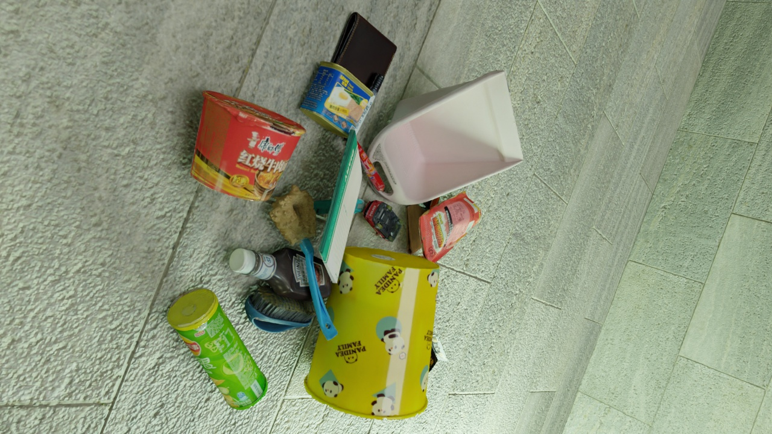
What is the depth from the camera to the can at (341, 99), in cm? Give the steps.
Opposite edges: (312, 79), (369, 108)
Physical size parallel to the image plane ≈ 10.1 cm
Size in the image = sqrt((369 - 312)^2 + (108 - 79)^2) = 64 px
Focal length ≈ 550 px
Depth = focal length * physical size / size in the image = 550 * 10.1 / 64 = 86.8 cm
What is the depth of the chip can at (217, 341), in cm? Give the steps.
Opposite edges: (181, 295), (259, 400)
Physical size parallel to the image plane ≈ 19.6 cm
Size in the image = sqrt((259 - 181)^2 + (400 - 295)^2) = 131 px
Depth = focal length * physical size / size in the image = 550 * 19.6 / 131 = 82.3 cm
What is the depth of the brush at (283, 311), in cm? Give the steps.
Opposite edges: (245, 301), (310, 324)
Physical size parallel to the image plane ≈ 11.4 cm
Size in the image = sqrt((310 - 245)^2 + (324 - 301)^2) = 69 px
Depth = focal length * physical size / size in the image = 550 * 11.4 / 69 = 90.9 cm
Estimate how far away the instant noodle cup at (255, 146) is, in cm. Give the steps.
Opposite edges: (203, 97), (305, 131)
Physical size parallel to the image plane ≈ 14.2 cm
Size in the image = sqrt((305 - 203)^2 + (131 - 97)^2) = 108 px
Depth = focal length * physical size / size in the image = 550 * 14.2 / 108 = 72.3 cm
